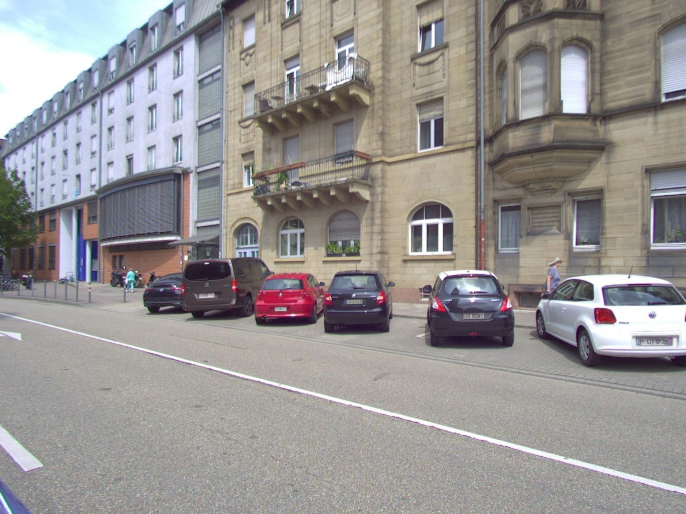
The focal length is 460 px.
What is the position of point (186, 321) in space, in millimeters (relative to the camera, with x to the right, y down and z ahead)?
(-5013, 2009, 14834)

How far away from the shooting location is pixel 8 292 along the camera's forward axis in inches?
1253

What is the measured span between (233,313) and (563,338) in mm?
9844

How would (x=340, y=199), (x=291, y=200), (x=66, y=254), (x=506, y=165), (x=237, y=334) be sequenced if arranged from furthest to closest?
(x=66, y=254)
(x=291, y=200)
(x=340, y=199)
(x=506, y=165)
(x=237, y=334)

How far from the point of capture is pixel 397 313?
14.4 meters

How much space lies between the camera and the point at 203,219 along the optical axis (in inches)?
1096

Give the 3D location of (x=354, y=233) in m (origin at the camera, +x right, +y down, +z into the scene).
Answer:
(0.49, -0.91, 18.57)

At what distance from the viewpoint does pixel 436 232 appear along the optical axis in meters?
16.9

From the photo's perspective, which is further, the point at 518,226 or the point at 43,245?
the point at 43,245

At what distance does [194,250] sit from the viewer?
28.0m

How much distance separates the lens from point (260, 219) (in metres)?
23.3

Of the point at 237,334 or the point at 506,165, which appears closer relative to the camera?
the point at 237,334

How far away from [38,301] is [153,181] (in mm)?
9379

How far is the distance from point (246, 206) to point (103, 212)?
58.0ft

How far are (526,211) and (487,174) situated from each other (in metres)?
1.78

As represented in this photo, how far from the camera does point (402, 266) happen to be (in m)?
17.1

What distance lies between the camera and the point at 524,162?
1310cm

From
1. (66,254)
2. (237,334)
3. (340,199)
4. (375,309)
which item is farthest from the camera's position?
(66,254)

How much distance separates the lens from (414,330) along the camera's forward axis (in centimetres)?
1170

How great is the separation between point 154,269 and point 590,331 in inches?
1141

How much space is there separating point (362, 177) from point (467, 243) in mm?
5107

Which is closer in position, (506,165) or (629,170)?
(629,170)

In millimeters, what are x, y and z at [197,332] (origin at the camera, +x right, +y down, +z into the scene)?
(-3826, 1953, 12212)
